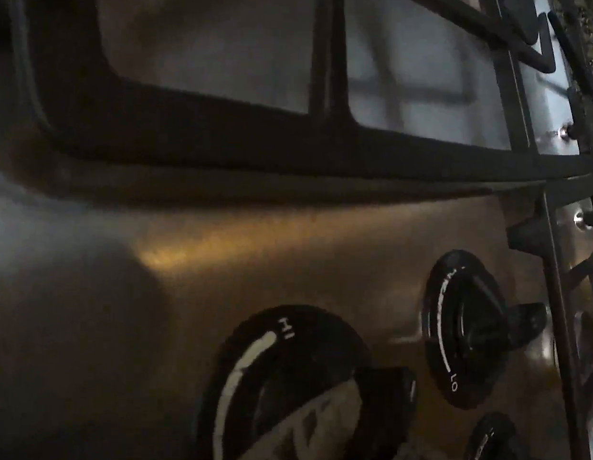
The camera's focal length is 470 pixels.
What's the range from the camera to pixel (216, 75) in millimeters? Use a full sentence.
The camera is separated from pixel (216, 75) by 152 millimeters.
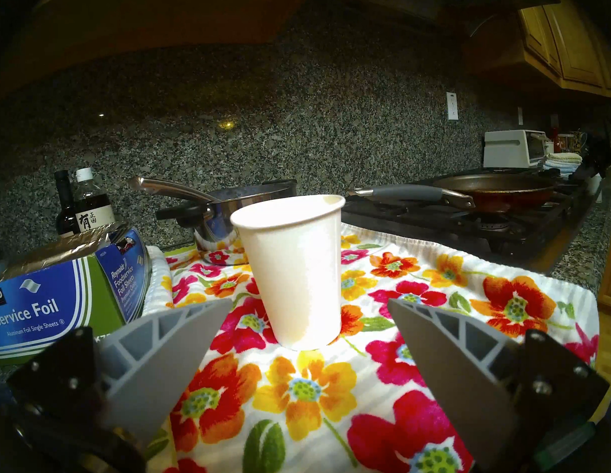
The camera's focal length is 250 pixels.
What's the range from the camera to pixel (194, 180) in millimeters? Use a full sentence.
The camera is separated from pixel (194, 180) by 557 millimeters.
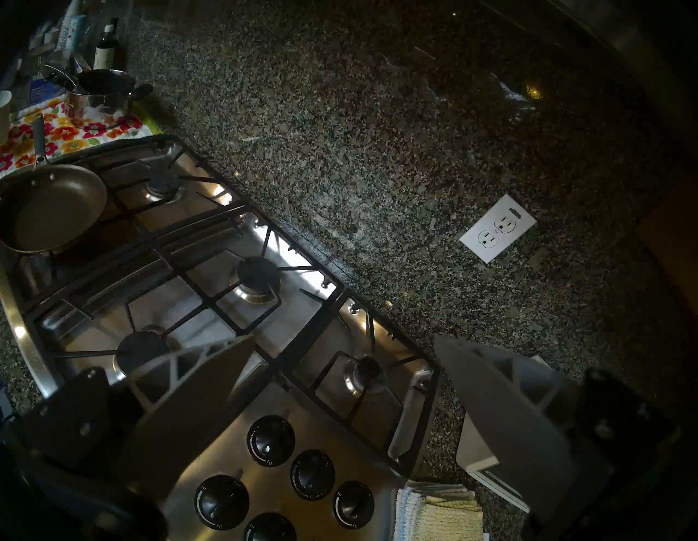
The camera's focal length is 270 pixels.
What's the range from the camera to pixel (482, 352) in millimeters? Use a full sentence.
The camera is separated from pixel (482, 352) by 88 millimeters.
